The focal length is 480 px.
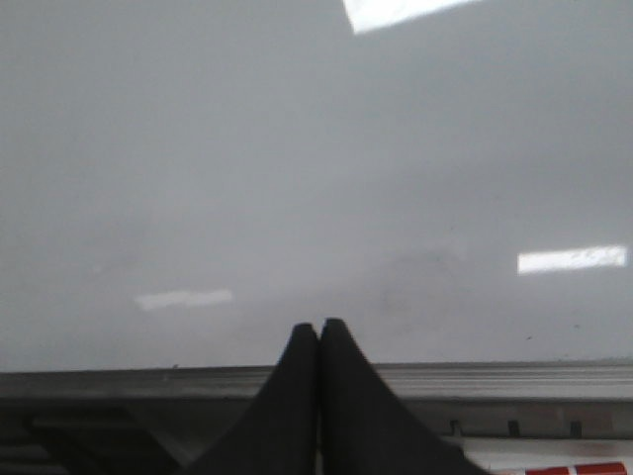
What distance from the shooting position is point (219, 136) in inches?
11.73

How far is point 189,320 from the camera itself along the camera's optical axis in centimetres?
30.6

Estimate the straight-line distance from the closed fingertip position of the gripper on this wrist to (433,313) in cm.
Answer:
14.7

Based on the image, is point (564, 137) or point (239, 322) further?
point (239, 322)

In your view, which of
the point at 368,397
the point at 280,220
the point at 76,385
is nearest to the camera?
the point at 368,397

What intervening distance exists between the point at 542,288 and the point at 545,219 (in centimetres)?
3.3

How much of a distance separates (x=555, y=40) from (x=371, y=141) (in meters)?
0.10

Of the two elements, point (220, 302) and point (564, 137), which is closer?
point (564, 137)

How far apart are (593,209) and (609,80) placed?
0.06 metres

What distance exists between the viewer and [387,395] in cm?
8.2

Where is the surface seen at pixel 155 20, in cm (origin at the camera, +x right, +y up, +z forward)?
(-10.7, 13.4, 31.7)

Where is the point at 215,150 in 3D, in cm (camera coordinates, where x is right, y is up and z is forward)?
(-6.5, 4.7, 29.9)

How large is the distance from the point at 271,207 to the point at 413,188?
0.08 m

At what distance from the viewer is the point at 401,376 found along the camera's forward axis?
25.6 cm

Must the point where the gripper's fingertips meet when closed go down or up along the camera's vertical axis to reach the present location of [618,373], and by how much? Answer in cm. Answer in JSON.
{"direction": "down", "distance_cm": 3.4}

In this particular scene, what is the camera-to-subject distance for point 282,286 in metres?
0.28

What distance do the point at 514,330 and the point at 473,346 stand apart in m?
0.02

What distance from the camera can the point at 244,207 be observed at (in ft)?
0.95

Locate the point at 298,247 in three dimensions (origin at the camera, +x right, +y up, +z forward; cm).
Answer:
(-1.3, -1.2, 27.9)

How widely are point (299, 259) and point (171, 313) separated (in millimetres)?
96

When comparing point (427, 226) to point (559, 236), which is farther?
point (427, 226)

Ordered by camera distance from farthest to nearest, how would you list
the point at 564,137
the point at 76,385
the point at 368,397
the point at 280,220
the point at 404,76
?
the point at 76,385 → the point at 280,220 → the point at 404,76 → the point at 564,137 → the point at 368,397

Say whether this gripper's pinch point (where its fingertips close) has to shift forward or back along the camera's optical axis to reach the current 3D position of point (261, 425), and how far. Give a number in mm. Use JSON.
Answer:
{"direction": "back", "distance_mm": 44}

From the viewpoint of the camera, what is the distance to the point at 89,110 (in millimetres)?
335

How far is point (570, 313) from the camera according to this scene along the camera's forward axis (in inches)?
9.03

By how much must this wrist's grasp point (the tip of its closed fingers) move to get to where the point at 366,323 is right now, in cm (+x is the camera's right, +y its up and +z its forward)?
(2.4, -2.1, 14.7)

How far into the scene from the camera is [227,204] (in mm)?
295
